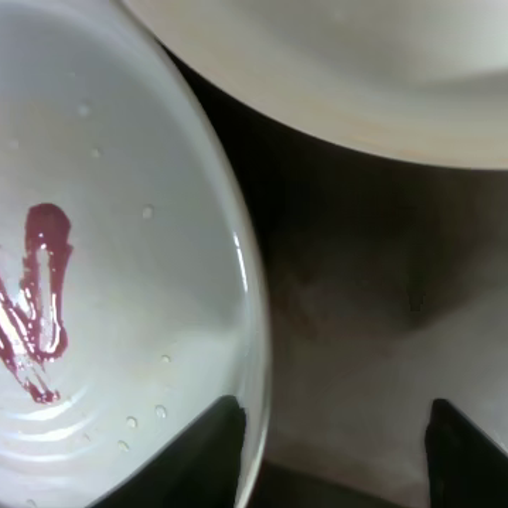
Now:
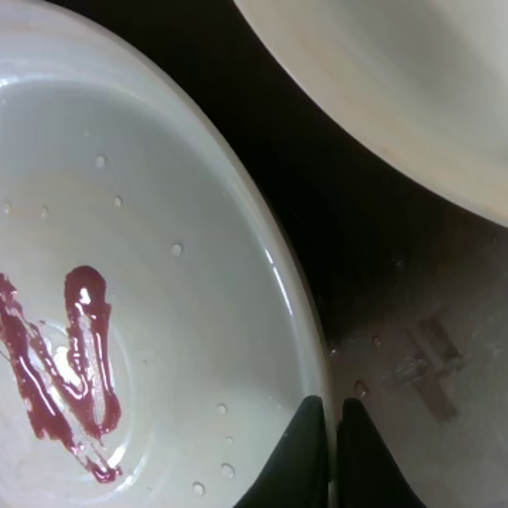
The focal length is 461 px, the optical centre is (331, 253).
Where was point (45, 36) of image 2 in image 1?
out of view
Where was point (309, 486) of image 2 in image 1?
on the gripper
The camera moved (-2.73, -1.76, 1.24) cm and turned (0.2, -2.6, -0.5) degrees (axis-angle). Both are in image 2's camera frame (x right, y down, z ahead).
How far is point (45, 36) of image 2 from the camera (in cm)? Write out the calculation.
In image 1: out of view, so can't triangulate
Estimated depth ≈ 10.5 cm
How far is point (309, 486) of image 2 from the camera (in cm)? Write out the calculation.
In image 1: it moves with the camera, so can't triangulate
Estimated depth ≈ 6.3 cm
